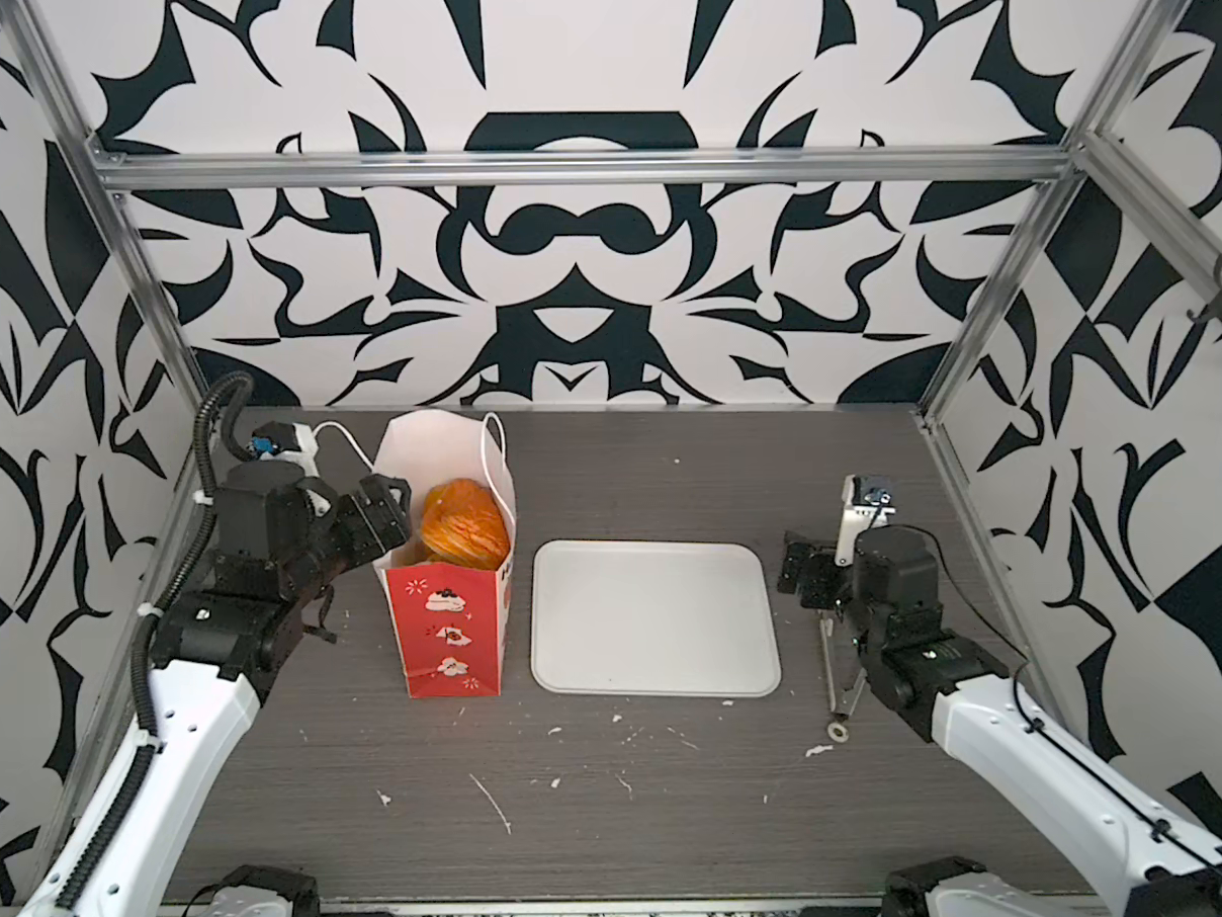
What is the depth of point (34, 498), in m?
0.869
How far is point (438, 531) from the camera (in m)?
0.863
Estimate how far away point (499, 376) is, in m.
1.228
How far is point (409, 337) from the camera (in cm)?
116.7
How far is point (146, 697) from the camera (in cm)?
47.9
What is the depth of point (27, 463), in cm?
85.4
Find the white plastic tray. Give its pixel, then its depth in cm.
(609, 617), 98.5 cm
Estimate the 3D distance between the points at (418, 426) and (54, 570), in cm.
46.5
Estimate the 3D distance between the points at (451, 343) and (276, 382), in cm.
30.1
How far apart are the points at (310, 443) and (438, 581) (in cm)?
17.9
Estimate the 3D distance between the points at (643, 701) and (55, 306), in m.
0.844
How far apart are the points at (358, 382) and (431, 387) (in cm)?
11.6
